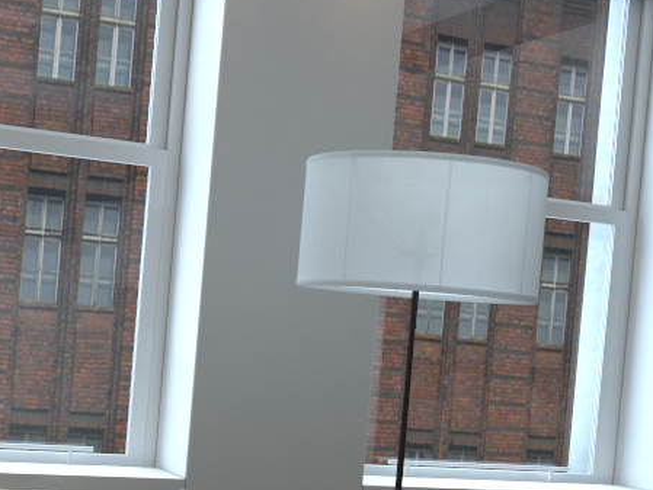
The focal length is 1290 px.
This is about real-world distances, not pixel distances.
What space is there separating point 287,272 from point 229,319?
10.9 inches

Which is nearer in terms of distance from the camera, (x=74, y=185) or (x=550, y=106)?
(x=74, y=185)

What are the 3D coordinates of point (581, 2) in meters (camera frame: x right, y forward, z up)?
(1.06, 5.65, 1.01)

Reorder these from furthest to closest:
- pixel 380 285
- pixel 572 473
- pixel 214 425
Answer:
1. pixel 572 473
2. pixel 214 425
3. pixel 380 285

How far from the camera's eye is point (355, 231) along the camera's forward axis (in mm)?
3526

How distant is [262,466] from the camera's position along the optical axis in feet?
14.9

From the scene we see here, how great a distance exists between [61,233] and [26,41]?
2.27 ft

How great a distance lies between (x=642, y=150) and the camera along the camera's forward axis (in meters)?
5.72

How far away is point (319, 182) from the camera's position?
12.0 feet

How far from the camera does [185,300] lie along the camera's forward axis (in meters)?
4.59

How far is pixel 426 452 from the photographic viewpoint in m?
5.23

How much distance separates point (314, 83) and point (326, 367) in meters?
1.01

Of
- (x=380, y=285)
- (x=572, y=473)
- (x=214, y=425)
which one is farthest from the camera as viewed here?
(x=572, y=473)

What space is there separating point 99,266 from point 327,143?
936 mm

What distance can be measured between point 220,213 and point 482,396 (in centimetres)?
151

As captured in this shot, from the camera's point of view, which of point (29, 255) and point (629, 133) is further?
point (629, 133)

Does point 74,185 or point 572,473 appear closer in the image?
point 74,185

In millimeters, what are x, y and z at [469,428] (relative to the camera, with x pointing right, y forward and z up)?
(582, 5322, -753)

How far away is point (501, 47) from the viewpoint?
5462 millimetres

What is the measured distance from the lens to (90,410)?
4.61m

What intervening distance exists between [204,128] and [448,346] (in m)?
1.42

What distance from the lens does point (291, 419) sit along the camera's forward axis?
15.1 ft

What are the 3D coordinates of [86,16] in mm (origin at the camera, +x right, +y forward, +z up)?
(-868, 4681, 823)
